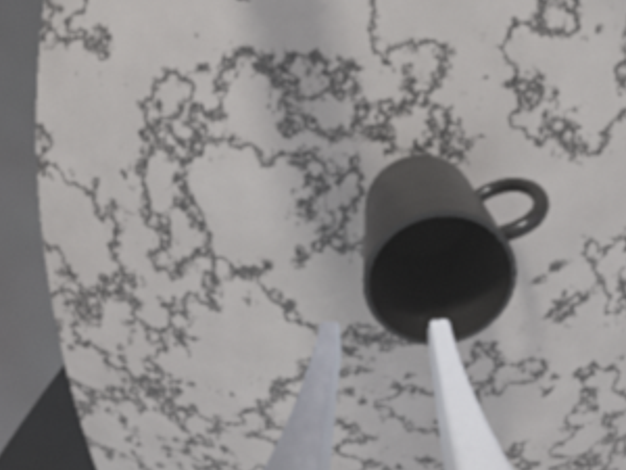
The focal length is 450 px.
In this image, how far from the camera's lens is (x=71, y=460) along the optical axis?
2132mm

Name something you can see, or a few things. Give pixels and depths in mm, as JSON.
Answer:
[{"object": "mug", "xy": [441, 247], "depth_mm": 327}]

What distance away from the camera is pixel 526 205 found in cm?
31.0

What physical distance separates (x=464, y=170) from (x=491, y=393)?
22.3 cm

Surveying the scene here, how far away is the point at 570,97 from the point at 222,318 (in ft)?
1.078

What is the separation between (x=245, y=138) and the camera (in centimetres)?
31.5

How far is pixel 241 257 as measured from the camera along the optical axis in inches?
13.98

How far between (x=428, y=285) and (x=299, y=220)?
10.7 centimetres

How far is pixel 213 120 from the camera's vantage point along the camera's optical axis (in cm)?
31.2

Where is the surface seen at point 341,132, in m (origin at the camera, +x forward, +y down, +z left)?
(0.306, -0.070, -0.019)

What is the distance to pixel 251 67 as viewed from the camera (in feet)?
0.965

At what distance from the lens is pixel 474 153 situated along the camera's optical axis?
0.299 meters

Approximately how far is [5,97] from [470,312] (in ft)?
1.873

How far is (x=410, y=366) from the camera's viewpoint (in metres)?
0.382

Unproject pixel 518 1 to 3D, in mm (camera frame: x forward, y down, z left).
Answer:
(251, -158, -132)
